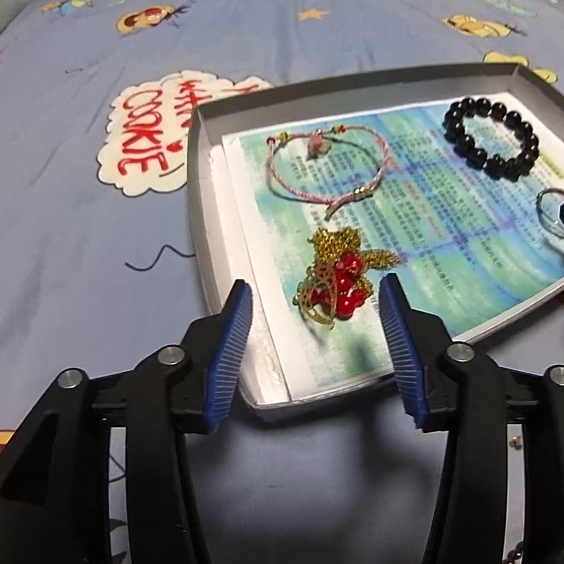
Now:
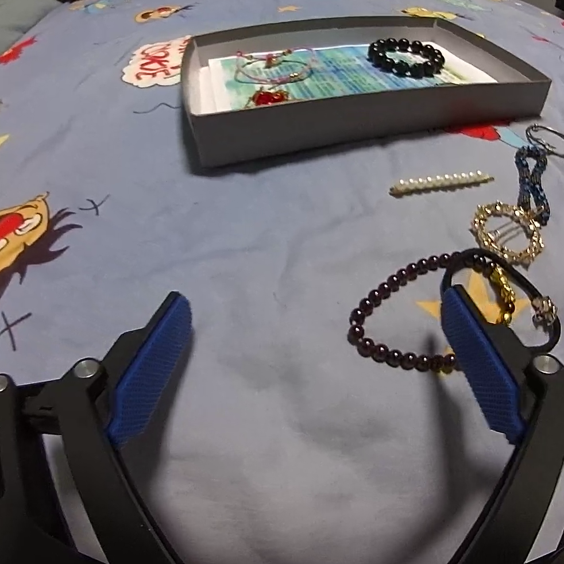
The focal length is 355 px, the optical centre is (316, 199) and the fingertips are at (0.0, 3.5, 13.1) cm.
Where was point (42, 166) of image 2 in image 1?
[15, 361]
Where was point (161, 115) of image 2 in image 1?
[167, 271]
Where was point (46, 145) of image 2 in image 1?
[14, 317]
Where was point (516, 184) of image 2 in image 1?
out of view
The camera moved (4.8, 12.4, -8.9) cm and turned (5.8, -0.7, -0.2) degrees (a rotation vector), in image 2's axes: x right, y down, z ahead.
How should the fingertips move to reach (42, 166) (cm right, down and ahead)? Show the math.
In image 1: (15, 361)
Lens distortion: too large to triangulate
Depth by eye ~ 20.3 cm
Right of the camera ~ -20.3 cm
Down from the camera ~ -2.4 cm
From the fingertips = (right, down, depth) - fingertips = (-20.3, -2.4, 20.3) - (0.0, 3.5, 13.1) = (-20.3, -5.9, 7.2) cm
Is that point where the fingertips would close? no
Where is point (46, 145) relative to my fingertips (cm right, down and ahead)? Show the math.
In image 1: (14, 317)
Lens distortion: too large to triangulate
Depth by eye ~ 22.2 cm
Right of the camera ~ -21.8 cm
Down from the camera ~ -4.4 cm
From the fingertips = (right, down, depth) - fingertips = (-21.8, -4.4, 22.2) - (0.0, 3.5, 13.1) = (-21.8, -7.9, 9.1) cm
Is that point where the fingertips would close? no
